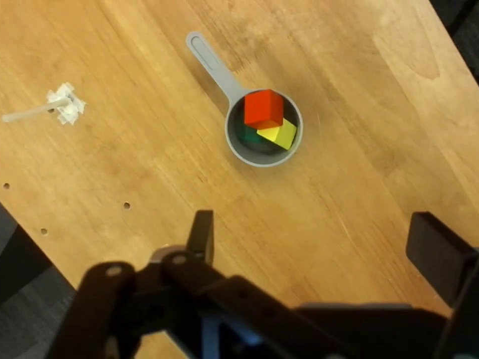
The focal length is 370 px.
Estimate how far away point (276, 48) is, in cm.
43.8
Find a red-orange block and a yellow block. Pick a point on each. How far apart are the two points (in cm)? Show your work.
Red-orange block: at (262, 108), depth ≈ 37.3 cm
Yellow block: at (284, 133), depth ≈ 40.8 cm
Offset across the image ≈ 3.4 cm
Depth offset = 40.8 − 37.3 = 3.5 cm
Straight-line distance = √(offset across the image² + depth offset²) = √(3.4² + 3.5²) = 4.9 cm
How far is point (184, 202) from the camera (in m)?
0.50
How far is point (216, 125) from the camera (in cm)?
46.6
